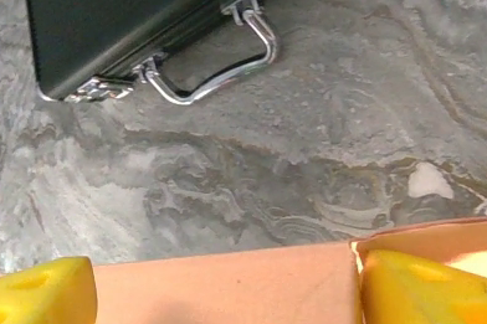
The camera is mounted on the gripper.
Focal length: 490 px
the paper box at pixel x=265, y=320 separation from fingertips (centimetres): 1
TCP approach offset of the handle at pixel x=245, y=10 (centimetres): 21
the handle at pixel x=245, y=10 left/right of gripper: right
